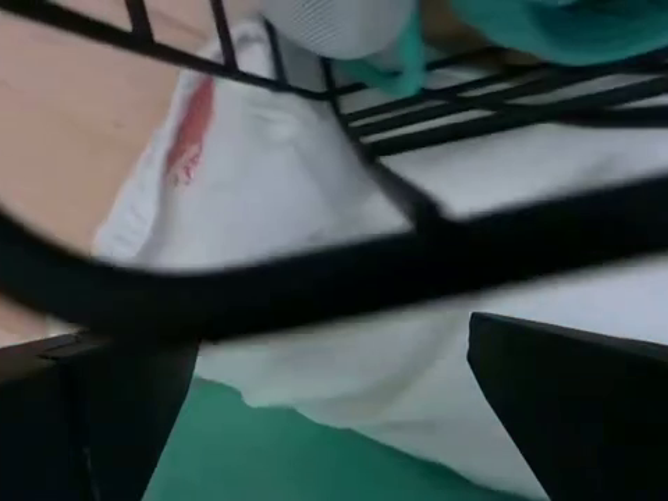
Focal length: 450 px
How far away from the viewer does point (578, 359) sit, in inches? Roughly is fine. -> Estimated at 3 inches.
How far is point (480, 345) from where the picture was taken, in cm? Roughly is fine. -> Approximately 11 centimeters.
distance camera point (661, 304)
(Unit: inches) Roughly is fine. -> Roughly 6 inches from the viewpoint.
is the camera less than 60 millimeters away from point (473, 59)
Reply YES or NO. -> NO
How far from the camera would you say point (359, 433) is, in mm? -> 169 millimeters, roughly.
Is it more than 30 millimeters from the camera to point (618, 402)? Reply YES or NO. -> YES
